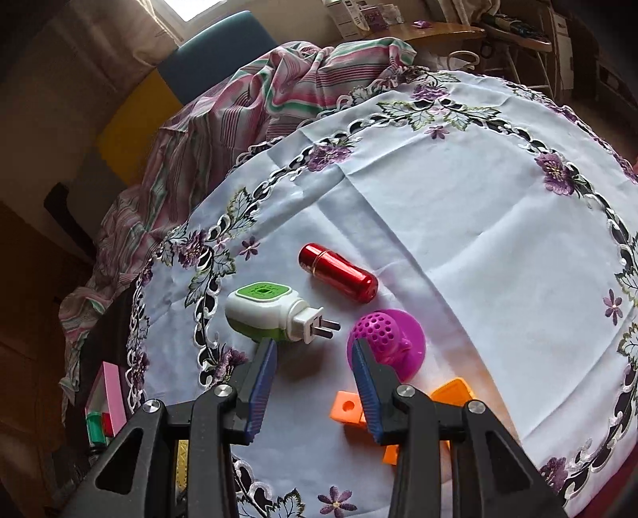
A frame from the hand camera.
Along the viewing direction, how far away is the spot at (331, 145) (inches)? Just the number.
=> 11.5
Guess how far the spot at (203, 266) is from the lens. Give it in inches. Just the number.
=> 11.8
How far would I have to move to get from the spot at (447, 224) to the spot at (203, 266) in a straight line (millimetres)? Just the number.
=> 284
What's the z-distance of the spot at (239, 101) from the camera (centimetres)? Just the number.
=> 37.8
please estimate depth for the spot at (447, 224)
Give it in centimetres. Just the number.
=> 17.9
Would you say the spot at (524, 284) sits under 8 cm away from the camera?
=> No
